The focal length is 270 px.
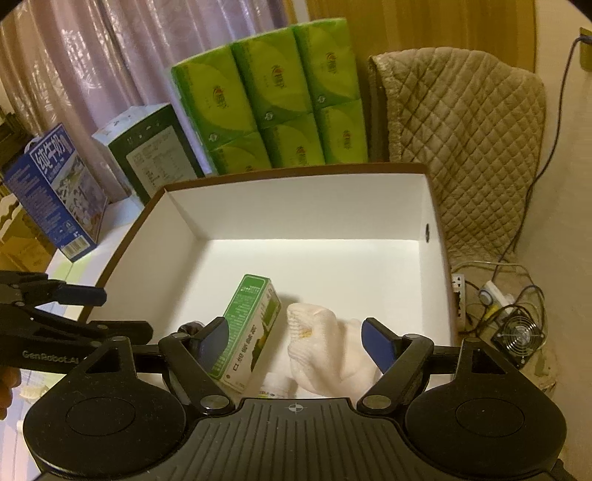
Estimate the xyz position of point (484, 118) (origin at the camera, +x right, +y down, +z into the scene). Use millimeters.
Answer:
(378, -274, 405)

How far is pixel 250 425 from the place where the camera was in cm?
5.0

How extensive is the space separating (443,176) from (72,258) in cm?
84.1

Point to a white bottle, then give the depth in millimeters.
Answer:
(276, 387), 261 millimeters

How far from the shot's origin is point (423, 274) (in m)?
0.288

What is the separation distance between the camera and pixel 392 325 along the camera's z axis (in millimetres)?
277

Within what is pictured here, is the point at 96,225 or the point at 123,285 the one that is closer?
the point at 123,285

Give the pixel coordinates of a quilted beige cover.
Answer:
(463, 126)

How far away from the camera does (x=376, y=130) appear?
456 millimetres

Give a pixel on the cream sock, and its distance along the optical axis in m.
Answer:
(326, 352), 0.221 m

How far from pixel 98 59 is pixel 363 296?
1629 mm

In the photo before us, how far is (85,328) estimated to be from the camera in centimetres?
12.5

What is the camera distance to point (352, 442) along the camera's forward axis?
45 mm

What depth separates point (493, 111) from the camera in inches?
15.38

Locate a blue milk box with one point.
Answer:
[56, 192]

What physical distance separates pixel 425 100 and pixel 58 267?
2.960ft

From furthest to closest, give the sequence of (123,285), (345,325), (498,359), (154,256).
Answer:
1. (154,256)
2. (123,285)
3. (345,325)
4. (498,359)

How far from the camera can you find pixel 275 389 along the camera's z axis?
25.9cm

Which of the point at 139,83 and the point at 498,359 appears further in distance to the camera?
the point at 139,83

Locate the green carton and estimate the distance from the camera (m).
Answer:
[252,329], 0.263 m

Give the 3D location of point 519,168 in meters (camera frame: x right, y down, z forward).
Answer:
(0.511, -0.200, 0.454)

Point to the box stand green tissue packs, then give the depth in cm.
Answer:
[281,104], 34.0 cm

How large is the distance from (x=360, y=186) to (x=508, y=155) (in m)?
0.447
